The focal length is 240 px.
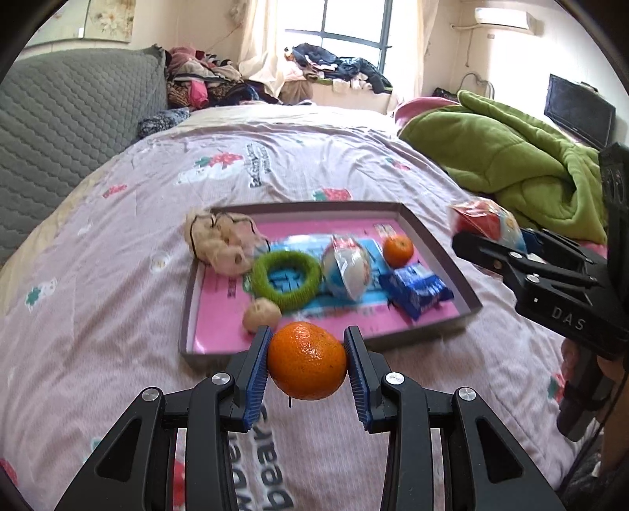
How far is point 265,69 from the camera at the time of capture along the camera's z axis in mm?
1666

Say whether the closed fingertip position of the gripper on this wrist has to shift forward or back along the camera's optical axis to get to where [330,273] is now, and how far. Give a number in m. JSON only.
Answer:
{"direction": "forward", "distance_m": 0.103}

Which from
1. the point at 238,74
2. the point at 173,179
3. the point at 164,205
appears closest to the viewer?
the point at 164,205

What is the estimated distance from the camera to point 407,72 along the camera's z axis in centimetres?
195.2

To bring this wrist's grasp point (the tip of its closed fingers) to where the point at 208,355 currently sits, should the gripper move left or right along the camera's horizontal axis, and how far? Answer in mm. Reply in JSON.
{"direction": "left", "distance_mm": 79}

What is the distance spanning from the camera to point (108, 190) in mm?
397

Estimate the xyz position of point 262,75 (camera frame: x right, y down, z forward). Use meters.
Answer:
(-0.442, -1.792, 1.675)

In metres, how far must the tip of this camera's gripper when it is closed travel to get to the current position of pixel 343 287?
0.10

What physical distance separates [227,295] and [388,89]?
10.281 ft

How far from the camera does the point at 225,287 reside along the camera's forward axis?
255 mm

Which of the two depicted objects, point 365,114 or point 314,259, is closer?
point 314,259

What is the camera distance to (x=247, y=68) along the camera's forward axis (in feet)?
5.26

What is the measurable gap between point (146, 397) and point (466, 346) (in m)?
0.28

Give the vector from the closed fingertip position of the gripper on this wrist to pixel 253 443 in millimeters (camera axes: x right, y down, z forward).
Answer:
(-42, 94, 13)

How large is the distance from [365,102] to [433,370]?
300.7 centimetres

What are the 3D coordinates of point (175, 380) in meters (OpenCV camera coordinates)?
(-0.118, 0.097, 0.173)

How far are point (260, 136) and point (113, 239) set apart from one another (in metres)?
0.52

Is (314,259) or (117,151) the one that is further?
(117,151)

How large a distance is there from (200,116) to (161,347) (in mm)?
1364

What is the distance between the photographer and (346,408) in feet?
0.55

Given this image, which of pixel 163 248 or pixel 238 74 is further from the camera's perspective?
pixel 238 74

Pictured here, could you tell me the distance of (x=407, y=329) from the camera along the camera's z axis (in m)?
0.20

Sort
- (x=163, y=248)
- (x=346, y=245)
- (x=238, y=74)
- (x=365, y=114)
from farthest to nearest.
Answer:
(x=238, y=74) > (x=365, y=114) > (x=163, y=248) > (x=346, y=245)

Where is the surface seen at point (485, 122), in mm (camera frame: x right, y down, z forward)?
(517, -437, 478)

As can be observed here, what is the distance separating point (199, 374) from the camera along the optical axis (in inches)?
7.15

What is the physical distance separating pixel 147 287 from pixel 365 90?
2992 mm

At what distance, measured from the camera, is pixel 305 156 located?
54.9cm
